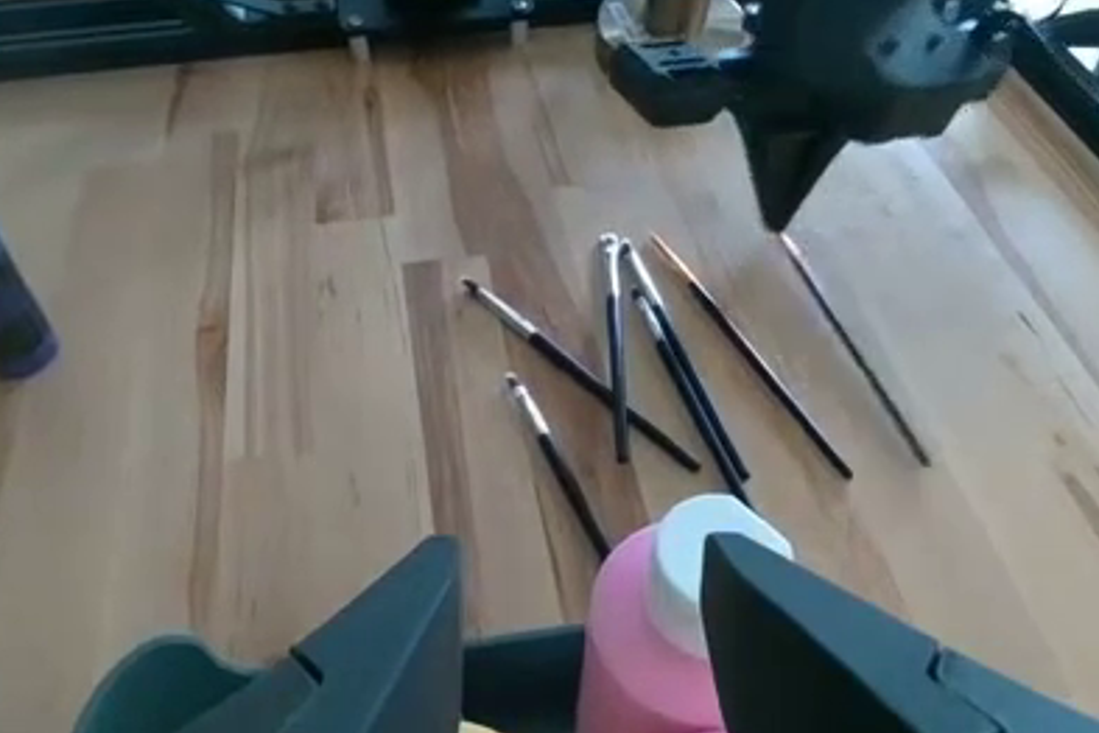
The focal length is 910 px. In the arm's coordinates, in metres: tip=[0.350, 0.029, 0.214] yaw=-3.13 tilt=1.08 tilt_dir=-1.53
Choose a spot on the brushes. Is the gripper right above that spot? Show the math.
Brushes: at (619, 365)
Spot straight below the gripper: below the image
Offset right in the image ~ 0.026 m
Offset up in the image ~ 0.233 m
Image right, in the arm's axes = (cos(yaw), sin(yaw)) = (cos(-3.13), sin(-3.13)) = (-1.000, -0.012)
Image up, in the arm's axes = (-sin(yaw), cos(yaw)) = (0.012, -1.000)
Move = offset right * image right + offset up * image up = 0.026 * (-1.000, -0.012) + 0.233 * (0.012, -1.000) = (-0.023, -0.233) m
Target = tip + move = (0.350, 0.029) + (-0.023, -0.233) = (0.327, -0.204) m
Distance to move = sqrt((-0.023)**2 + (-0.233)**2) = 0.234 m
Lined up (within 0.02 m)? 0.234 >= 0.02, so no
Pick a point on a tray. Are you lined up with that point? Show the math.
Tray: at (146, 706)
Spot straight below the gripper: below the image
Offset right in the image ~ -0.125 m
Offset up in the image ~ 0.048 m
Image right, in the arm's axes = (cos(yaw), sin(yaw)) = (cos(-3.13), sin(-3.13)) = (-1.000, -0.012)
Image up, in the arm's axes = (-sin(yaw), cos(yaw)) = (0.012, -1.000)
Move = offset right * image right + offset up * image up = -0.125 * (-1.000, -0.012) + 0.048 * (0.012, -1.000) = (0.126, -0.046) m
Target = tip + move = (0.350, 0.029) + (0.126, -0.046) = (0.476, -0.017) m
Distance to move = sqrt(0.126**2 + (-0.046)**2) = 0.134 m
Lined up (within 0.02 m)? 0.134 >= 0.02, so no
